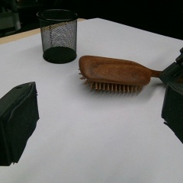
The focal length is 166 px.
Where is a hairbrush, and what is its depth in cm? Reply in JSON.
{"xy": [115, 72], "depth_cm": 29.6}
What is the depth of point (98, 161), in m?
0.204
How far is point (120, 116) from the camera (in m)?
0.267
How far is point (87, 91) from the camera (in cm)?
31.3
